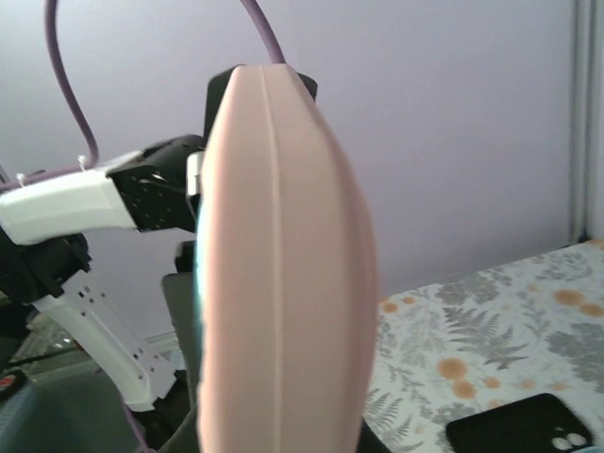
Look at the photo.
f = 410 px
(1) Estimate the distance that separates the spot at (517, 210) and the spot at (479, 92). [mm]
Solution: ~253 mm.
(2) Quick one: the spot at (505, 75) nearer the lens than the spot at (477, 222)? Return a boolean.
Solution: True
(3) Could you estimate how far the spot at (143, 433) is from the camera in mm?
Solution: ~515 mm.
